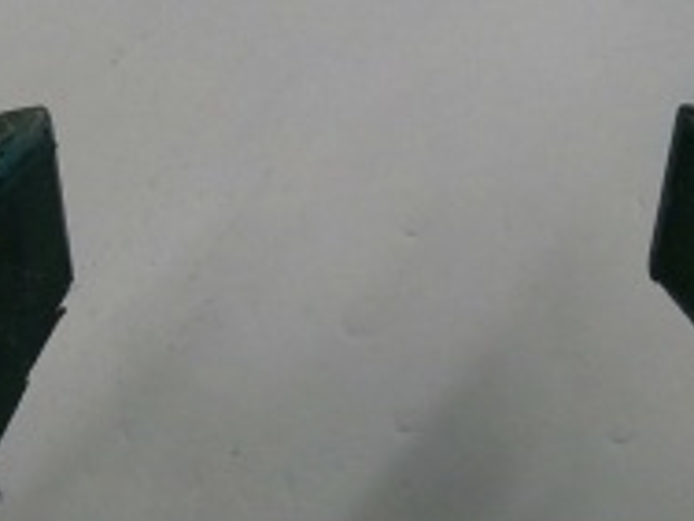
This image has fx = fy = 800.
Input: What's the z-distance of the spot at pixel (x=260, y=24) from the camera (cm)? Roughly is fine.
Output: Looks like 20 centimeters.
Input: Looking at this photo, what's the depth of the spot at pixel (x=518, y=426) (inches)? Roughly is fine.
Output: Depth: 6 inches.
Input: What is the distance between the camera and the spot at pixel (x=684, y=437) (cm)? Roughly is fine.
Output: About 14 centimeters from the camera.
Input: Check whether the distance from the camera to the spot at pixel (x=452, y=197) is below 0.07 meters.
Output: no
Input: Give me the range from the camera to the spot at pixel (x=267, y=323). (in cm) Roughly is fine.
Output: The camera is 16 centimeters from the spot at pixel (x=267, y=323).
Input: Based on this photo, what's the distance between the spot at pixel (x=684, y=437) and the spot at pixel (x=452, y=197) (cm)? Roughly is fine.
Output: I get 6 centimeters.
